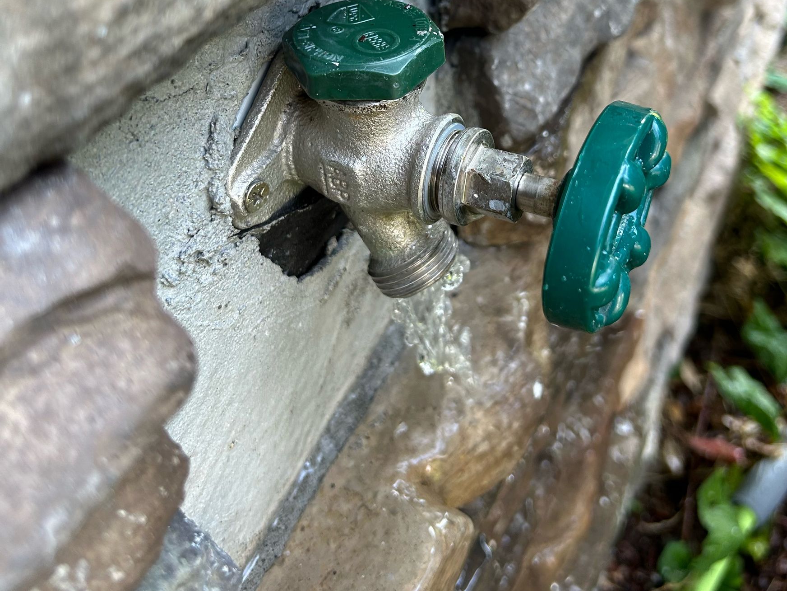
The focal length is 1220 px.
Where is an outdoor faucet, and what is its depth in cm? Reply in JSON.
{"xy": [436, 162], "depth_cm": 36.3}
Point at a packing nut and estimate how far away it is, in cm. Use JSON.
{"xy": [477, 178], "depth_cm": 36.1}
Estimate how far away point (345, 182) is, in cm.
37.0
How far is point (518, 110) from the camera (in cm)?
46.2
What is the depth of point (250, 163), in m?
0.36
